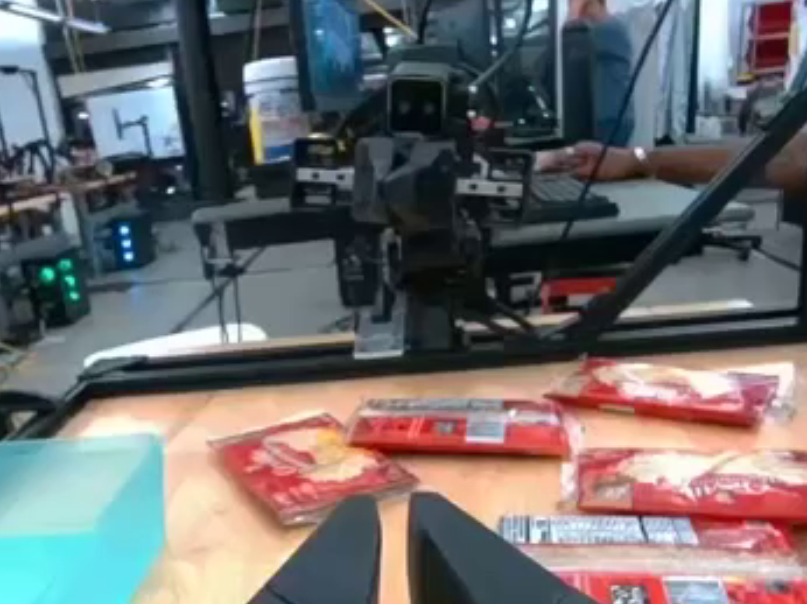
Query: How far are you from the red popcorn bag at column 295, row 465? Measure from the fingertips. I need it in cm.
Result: about 44.2 centimeters
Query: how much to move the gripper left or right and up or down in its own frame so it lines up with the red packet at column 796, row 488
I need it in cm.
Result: right: 25.7 centimeters, down: 13.3 centimeters
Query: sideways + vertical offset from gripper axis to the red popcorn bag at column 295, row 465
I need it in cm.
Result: left: 3.2 centimeters, down: 17.2 centimeters
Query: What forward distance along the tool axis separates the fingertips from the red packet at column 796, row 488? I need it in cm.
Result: about 28.8 centimeters
